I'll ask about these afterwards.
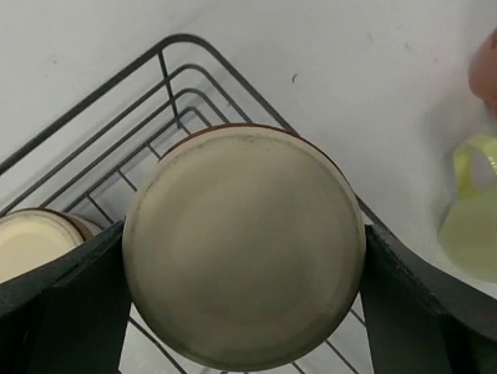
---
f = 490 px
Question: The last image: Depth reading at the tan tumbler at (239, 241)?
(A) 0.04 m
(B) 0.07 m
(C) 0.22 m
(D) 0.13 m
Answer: D

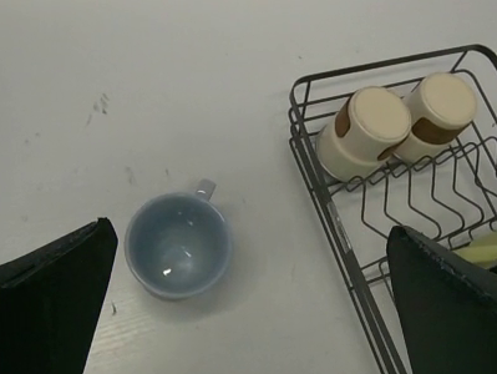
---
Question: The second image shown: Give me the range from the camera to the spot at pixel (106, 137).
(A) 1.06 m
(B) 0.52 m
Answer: B

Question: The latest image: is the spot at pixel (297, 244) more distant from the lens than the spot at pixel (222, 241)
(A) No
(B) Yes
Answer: B

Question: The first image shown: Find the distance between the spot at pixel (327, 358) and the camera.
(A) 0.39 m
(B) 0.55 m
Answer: A

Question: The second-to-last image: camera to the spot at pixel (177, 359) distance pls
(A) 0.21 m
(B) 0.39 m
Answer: B

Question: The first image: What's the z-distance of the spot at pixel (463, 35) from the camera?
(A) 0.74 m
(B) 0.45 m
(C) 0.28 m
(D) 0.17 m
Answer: B

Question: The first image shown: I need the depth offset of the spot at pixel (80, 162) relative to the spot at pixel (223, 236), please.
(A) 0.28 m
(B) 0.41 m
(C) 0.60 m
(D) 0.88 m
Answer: A

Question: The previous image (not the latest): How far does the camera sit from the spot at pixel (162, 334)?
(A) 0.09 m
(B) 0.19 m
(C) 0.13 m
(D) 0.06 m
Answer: C

